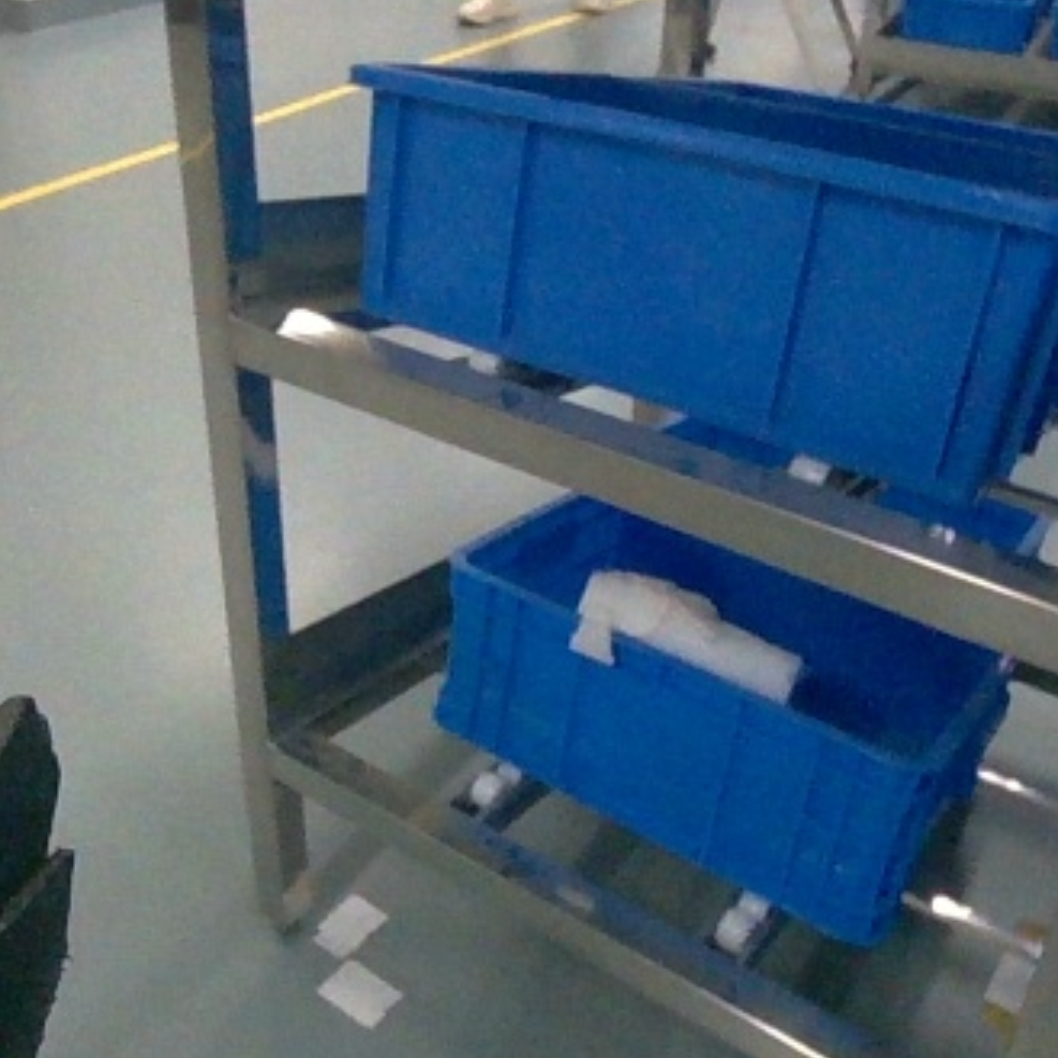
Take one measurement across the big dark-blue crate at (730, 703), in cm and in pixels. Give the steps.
True size: about 41.4 cm
Edges: (455, 566), (942, 809)
Size in pixels = sqrt((942 - 455)^2 + (809 - 566)^2) = 544 px
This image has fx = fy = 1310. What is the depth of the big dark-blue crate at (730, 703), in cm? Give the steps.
Depth = focal length * true size / size in pixels = 1310 * 41.4 / 544 = 99.7 cm
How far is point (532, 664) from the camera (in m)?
1.06
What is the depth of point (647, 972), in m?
0.95
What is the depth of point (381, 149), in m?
0.87
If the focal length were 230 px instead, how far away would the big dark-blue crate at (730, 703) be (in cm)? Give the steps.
Depth = focal length * true size / size in pixels = 230 * 41.4 / 544 = 17.5 cm
